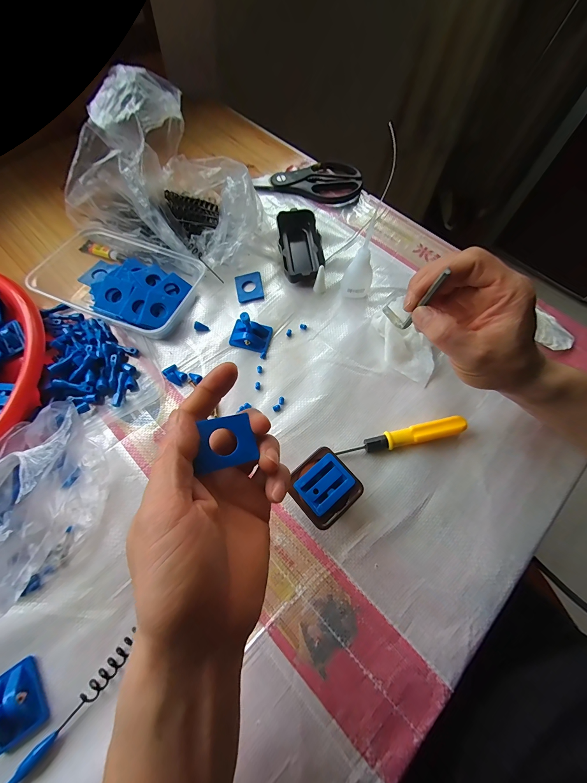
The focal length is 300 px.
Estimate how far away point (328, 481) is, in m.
0.258
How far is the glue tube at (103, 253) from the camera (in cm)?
38.7
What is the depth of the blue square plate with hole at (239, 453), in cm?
18.6
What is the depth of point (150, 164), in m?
0.285
